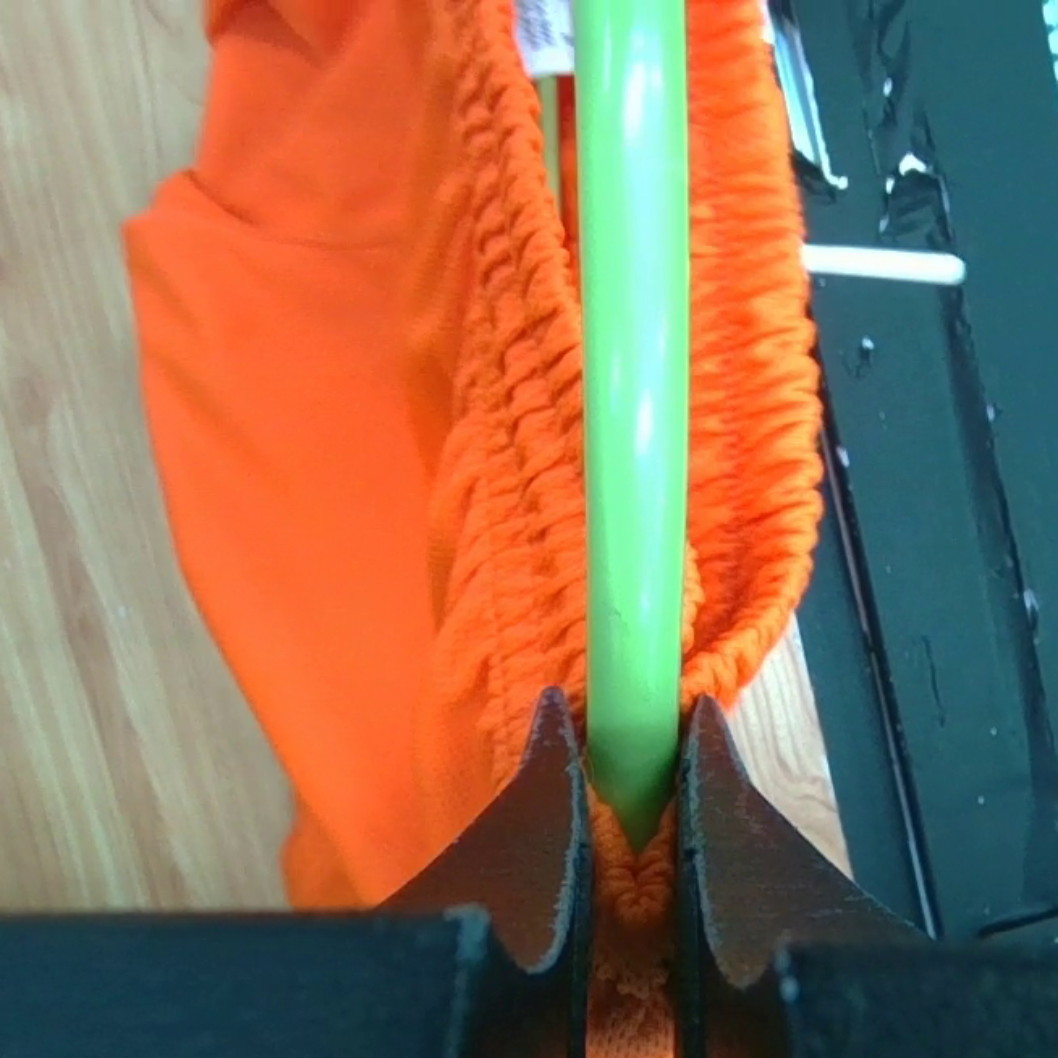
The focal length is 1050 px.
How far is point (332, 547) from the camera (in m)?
0.325
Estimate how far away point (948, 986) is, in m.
0.033
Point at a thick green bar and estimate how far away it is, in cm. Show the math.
Location: (644, 482)
Endpoints: (587, 423), (687, 421)
Apparent span = sqrt((687 - 587)**2 + (423 - 421)**2) = 100 px
Actual span ~ 1.1 cm
Depth = focal length * actual span / apparent span = 1050 * 1.1 / 100 = 11.6 cm
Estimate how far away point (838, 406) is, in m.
0.414
